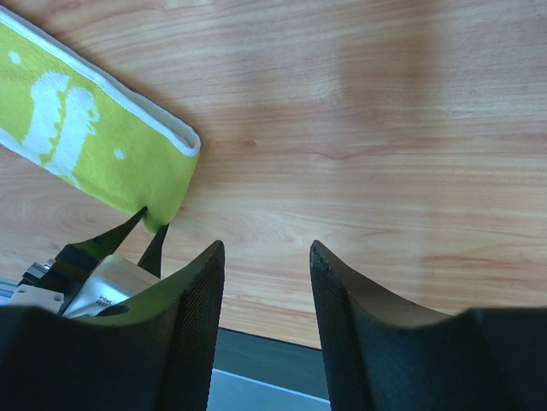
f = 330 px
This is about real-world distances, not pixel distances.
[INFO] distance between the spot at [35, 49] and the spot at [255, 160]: 17.0 cm
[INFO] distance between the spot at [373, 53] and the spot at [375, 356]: 15.4 cm
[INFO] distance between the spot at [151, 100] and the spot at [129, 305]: 19.1 cm
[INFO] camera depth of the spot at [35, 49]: 22.6 cm
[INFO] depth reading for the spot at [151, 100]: 23.5 cm
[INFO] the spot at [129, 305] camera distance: 7.9 cm
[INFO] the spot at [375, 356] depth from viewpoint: 5.8 cm
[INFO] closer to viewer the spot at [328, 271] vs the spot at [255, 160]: The spot at [328, 271]
